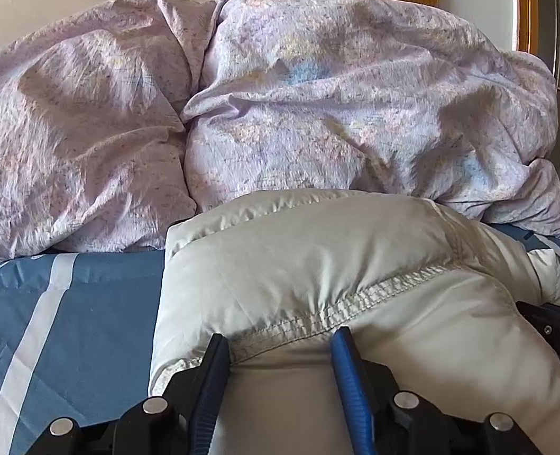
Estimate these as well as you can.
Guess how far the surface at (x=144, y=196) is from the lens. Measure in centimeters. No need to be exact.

29 cm

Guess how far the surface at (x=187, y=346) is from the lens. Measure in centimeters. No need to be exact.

12 cm

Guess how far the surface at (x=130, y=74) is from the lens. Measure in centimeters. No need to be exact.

30 cm

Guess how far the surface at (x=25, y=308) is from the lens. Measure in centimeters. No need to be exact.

23 cm

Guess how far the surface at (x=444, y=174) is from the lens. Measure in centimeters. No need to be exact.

36 cm

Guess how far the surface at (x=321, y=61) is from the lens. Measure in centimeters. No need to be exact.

32 cm

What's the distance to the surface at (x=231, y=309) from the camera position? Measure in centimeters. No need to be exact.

13 cm

